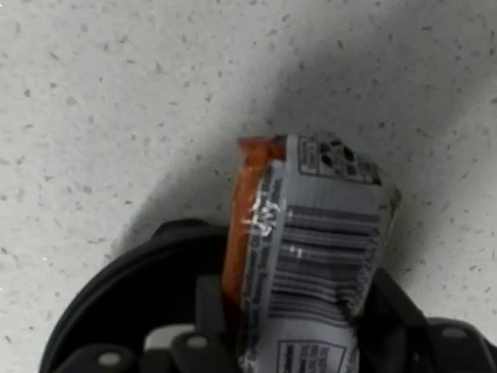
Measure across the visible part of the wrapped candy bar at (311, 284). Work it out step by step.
Real span: about 3.7 cm
Endpoints: (224, 270), (366, 294)
Apparent span = sqrt((366 - 224)^2 + (294 - 270)^2) = 144 px
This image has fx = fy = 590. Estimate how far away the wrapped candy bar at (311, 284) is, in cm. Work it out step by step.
Distance from the camera = focal length * real span / apparent span = 590 * 3.7 / 144 = 15.2 cm
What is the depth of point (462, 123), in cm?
24.6
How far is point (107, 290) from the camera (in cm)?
17.9
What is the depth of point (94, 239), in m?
0.237
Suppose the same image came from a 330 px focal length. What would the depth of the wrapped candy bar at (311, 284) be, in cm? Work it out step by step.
Distance from the camera = focal length * real span / apparent span = 330 * 3.7 / 144 = 8.5 cm
